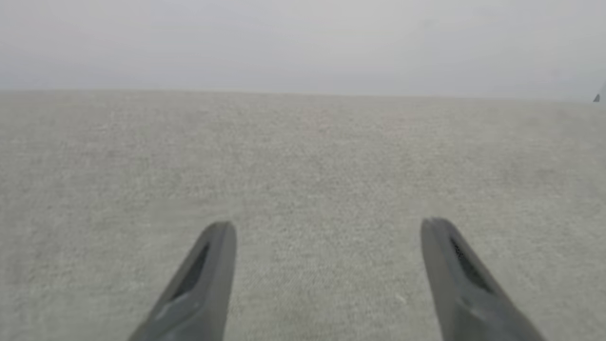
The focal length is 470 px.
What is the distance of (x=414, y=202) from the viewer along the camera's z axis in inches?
9.09

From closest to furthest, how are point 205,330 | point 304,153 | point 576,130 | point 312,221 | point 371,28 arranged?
point 205,330
point 312,221
point 304,153
point 576,130
point 371,28

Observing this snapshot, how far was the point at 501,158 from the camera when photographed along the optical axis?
27.7 centimetres

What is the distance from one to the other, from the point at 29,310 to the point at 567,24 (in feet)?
2.107

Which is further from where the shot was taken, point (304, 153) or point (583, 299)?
point (304, 153)

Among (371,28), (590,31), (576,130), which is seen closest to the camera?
(576,130)

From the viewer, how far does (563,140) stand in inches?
12.20

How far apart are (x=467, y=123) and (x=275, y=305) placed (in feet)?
0.651

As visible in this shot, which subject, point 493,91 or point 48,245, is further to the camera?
point 493,91

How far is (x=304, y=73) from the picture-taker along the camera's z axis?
50.4 cm

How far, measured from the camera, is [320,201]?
223 mm

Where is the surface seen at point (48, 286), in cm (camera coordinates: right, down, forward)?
(-9.0, 4.1, 16.8)

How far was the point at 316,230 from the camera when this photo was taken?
0.677ft

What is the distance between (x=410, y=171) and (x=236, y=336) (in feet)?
0.436

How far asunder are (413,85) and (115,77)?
33.1cm

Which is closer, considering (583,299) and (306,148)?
(583,299)

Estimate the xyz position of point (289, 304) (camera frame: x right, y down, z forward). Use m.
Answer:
(-0.005, 0.050, 0.175)

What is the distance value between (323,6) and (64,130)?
0.298 metres

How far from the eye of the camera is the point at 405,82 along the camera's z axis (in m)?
0.554

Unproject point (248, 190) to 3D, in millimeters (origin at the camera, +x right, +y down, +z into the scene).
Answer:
(-26, 10, 222)

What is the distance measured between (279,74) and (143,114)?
9.85 inches

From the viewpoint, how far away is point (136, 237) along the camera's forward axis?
19.1 cm

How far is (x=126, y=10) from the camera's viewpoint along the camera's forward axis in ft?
1.349
